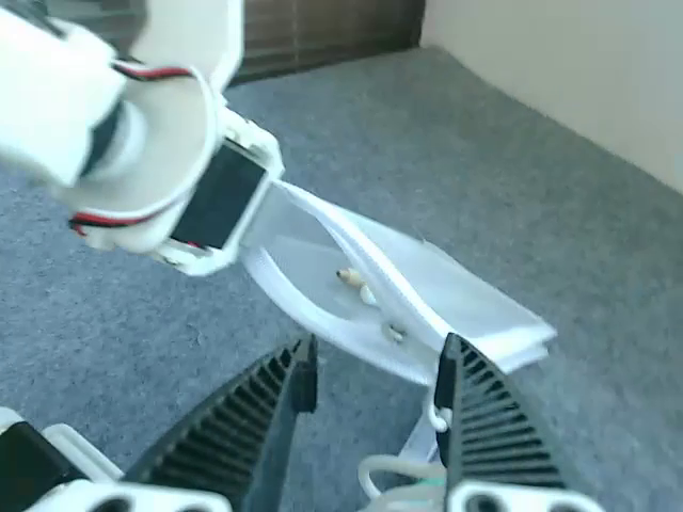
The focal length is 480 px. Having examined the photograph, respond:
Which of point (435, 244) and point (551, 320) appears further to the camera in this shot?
point (435, 244)

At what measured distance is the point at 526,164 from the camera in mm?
507

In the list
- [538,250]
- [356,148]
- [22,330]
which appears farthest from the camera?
[356,148]

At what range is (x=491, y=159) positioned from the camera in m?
0.512

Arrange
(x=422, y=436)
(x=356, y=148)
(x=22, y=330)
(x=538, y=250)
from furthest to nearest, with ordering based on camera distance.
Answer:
(x=356, y=148) → (x=538, y=250) → (x=22, y=330) → (x=422, y=436)

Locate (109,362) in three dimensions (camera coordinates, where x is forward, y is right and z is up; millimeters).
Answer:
(328, -166, -72)

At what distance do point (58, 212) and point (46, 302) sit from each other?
0.111m

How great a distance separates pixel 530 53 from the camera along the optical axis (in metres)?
0.570

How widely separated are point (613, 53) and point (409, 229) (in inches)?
11.08

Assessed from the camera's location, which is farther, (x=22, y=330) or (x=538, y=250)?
(x=538, y=250)

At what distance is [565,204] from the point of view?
0.461m

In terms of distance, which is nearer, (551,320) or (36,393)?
(36,393)

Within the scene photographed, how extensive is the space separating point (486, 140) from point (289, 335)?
0.333 meters

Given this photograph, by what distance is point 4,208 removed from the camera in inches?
17.31

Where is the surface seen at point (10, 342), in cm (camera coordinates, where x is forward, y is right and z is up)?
(33.7, -24.1, -6.1)

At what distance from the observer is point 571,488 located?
7.7 cm

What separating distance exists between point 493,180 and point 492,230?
0.078m

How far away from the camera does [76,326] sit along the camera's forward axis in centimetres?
34.8

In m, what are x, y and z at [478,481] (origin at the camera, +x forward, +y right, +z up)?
(0.079, 0.020, -0.037)

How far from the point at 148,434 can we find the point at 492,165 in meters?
0.397

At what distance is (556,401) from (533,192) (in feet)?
0.749

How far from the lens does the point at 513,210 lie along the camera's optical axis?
45.2 cm

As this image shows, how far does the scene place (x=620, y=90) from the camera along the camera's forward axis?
1.608 feet
